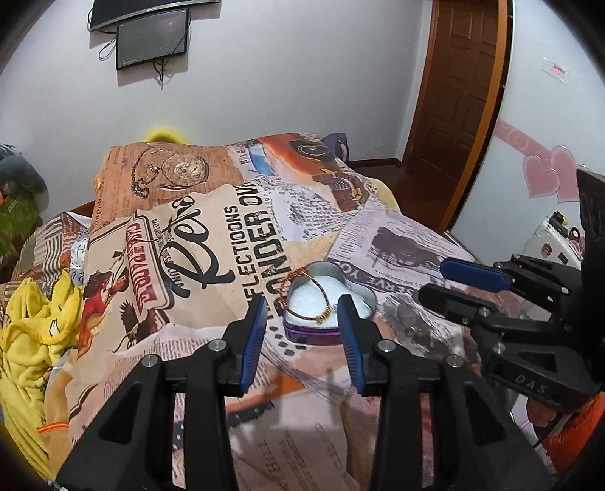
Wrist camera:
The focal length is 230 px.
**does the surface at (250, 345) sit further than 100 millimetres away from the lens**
No

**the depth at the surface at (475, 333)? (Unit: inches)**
3.6

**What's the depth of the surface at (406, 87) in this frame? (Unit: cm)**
159.8

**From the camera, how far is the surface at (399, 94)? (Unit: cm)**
163.0

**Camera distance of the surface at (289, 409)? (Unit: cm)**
15.6

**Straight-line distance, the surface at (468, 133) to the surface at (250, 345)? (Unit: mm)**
2026

